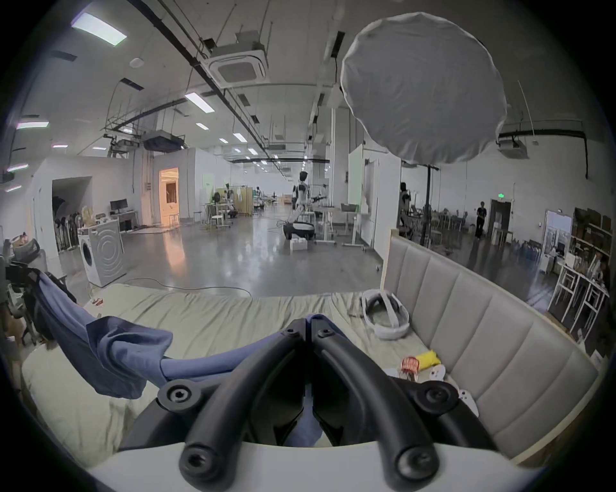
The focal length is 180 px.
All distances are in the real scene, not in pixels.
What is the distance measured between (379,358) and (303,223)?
12.072 ft

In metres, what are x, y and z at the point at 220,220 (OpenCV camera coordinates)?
(-2.934, -0.890, 5.648)

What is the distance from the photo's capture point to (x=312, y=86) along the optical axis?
14.149ft

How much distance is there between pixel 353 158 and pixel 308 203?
150.3cm

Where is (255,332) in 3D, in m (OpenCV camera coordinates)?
(-0.221, 0.361, 0.696)

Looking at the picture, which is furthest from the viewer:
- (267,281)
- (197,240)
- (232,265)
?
(197,240)

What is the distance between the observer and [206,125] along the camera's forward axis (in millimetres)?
5256

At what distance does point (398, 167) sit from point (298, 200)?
2.293 meters

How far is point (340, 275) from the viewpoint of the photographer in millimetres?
2417

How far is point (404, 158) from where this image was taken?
856 millimetres

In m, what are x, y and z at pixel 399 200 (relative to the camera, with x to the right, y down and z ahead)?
(1.244, -0.625, 2.250)

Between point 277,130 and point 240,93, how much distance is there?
2309 mm

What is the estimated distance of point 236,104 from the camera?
4.456 m

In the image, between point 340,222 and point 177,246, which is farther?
point 340,222

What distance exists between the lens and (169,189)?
224.47 inches

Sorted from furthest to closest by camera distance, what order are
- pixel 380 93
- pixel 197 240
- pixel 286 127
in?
pixel 286 127 → pixel 197 240 → pixel 380 93

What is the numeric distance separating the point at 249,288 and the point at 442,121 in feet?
7.393

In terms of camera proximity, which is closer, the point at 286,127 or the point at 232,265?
the point at 232,265

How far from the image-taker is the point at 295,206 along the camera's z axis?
4.092 metres

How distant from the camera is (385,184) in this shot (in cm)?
271.1

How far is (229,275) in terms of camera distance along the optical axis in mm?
2360

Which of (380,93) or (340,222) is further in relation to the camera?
(340,222)

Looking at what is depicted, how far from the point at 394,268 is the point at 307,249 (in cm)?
272.4
